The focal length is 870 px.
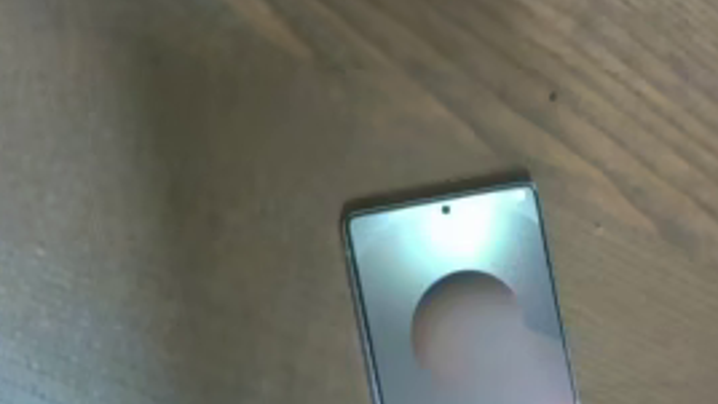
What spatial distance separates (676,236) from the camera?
0.36 m

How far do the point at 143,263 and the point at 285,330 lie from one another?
5.2 cm

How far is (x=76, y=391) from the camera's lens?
29.4 cm

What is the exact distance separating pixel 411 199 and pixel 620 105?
0.10 metres

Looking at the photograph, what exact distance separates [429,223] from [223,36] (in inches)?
3.87

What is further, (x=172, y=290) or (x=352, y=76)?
(x=352, y=76)

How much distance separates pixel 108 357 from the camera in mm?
298

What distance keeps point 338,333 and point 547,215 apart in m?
0.10

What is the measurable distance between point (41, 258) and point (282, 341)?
0.264 feet

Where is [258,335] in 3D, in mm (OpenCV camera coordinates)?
(-33, 46, 311)

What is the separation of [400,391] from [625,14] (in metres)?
0.19

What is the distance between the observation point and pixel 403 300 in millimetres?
316

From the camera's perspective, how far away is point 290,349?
0.31 m

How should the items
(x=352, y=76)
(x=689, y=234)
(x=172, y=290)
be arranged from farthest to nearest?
(x=689, y=234), (x=352, y=76), (x=172, y=290)

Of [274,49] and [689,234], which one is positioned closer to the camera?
[274,49]

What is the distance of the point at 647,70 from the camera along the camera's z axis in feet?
1.21

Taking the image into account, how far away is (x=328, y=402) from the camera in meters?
0.32

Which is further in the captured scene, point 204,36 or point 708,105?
point 708,105

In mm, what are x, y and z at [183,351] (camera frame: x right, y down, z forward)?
(-56, 50, 304)

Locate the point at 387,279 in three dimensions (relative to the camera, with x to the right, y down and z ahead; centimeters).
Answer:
(1.1, 2.8, 31.5)

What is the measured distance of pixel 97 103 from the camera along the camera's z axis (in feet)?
1.01

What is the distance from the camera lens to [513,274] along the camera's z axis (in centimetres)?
32.7

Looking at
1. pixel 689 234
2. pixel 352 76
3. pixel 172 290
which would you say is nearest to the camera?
pixel 172 290
